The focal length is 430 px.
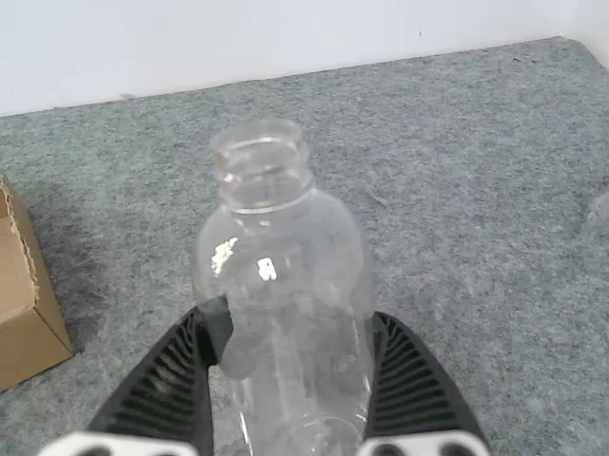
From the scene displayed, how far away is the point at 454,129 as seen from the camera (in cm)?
41.9

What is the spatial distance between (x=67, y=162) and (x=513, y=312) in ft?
1.25

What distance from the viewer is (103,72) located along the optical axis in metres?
0.44

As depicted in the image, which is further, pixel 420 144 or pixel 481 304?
pixel 420 144

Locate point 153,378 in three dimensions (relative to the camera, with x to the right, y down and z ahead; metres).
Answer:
(-0.034, 0.032, 0.093)

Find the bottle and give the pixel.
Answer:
(281, 275)

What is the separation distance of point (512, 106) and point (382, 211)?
21.6cm

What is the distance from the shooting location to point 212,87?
47.4cm

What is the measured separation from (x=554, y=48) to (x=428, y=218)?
36.2 centimetres

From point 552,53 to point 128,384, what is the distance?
604 millimetres

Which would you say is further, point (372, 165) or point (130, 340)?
point (372, 165)

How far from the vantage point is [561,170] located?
376mm

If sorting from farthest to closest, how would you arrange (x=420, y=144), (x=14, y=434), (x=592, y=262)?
(x=420, y=144) → (x=592, y=262) → (x=14, y=434)

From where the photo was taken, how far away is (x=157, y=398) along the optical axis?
0.09m

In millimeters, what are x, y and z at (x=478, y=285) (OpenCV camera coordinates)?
(112, 38, 292)

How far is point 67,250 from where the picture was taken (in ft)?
1.03

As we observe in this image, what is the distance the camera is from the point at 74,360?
255mm

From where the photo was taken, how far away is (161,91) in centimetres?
46.6
